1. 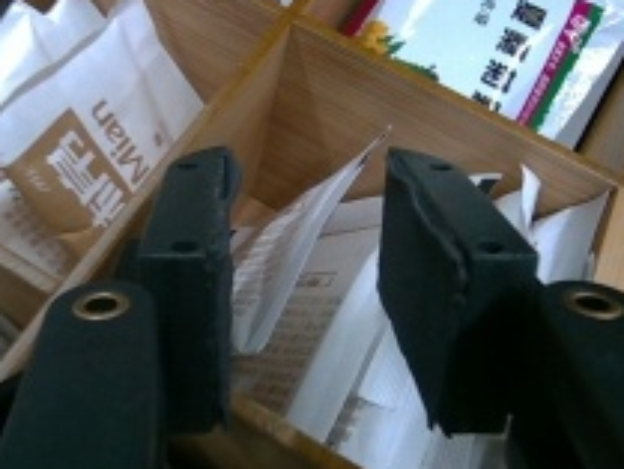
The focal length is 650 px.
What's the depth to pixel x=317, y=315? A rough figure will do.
5 inches.
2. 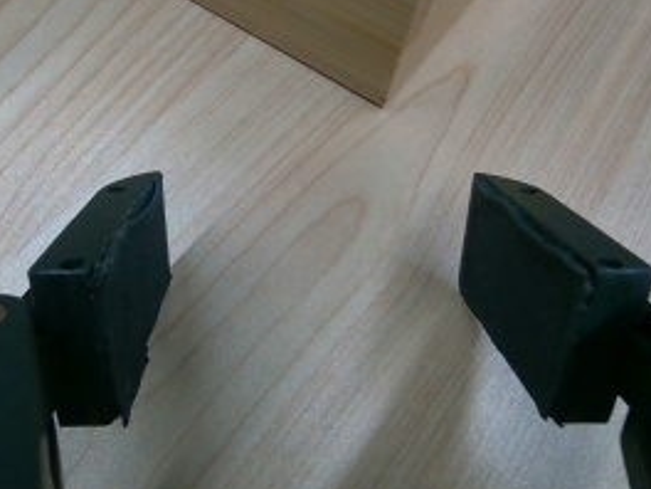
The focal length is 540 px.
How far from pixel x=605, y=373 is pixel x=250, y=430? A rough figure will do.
2 inches.
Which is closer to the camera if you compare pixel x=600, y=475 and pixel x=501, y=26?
Pixel x=600, y=475.
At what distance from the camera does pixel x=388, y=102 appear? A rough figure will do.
5 inches.
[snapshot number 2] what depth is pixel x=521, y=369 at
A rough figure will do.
3 inches.
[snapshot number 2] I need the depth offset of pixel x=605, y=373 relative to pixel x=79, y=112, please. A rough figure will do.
-2 inches.
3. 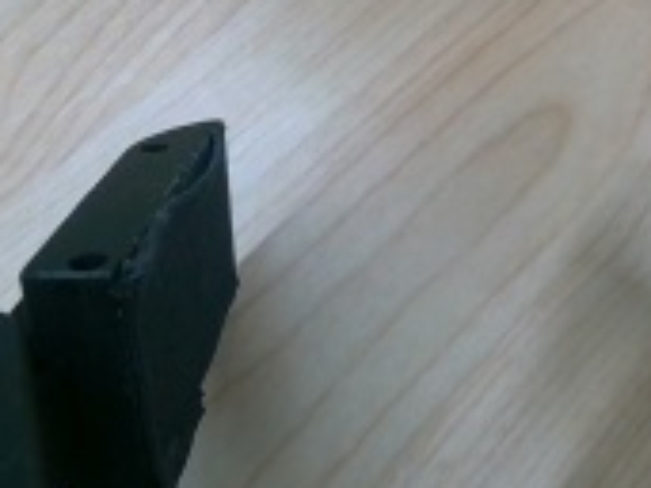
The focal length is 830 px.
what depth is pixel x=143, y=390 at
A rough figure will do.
3 inches.
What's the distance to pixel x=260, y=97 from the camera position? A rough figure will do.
5 inches.
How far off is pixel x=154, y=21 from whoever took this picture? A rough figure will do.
5 inches.
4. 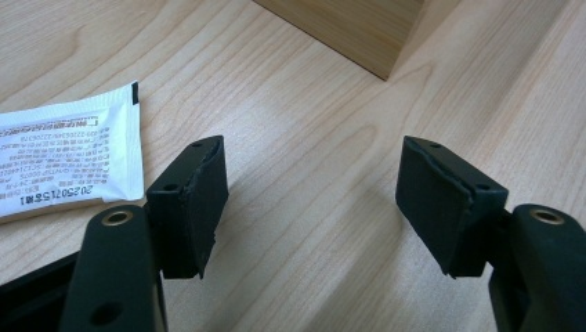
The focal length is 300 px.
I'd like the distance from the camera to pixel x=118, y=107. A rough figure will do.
4 inches.
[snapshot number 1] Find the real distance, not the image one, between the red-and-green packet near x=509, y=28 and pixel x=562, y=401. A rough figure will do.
4 inches.
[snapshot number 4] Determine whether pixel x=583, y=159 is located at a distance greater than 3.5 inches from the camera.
Yes.
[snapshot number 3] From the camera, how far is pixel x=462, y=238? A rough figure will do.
4 inches.
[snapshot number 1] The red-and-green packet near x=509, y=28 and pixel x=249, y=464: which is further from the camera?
The red-and-green packet near x=509, y=28.
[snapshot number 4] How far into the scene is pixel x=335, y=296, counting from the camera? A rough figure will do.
4 inches.
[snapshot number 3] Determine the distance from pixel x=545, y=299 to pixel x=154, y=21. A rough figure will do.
3 inches.
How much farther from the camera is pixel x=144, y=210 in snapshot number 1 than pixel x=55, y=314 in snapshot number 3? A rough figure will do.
1 inch.
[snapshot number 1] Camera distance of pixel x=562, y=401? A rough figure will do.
3 inches.
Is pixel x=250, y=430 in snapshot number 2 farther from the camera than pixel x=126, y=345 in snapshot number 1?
Yes.
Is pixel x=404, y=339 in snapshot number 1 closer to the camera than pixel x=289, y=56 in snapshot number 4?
Yes.
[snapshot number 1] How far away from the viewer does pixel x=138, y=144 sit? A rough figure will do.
5 inches.
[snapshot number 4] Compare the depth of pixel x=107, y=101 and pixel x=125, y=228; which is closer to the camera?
Pixel x=125, y=228.
